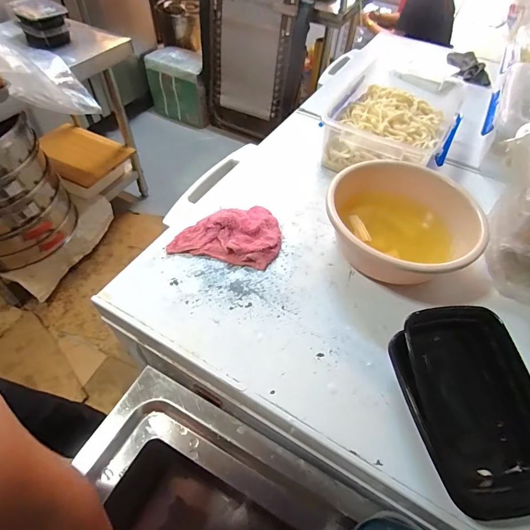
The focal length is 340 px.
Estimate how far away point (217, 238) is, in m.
0.580
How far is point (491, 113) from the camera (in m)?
0.798
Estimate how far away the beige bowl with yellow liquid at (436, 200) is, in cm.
56.1
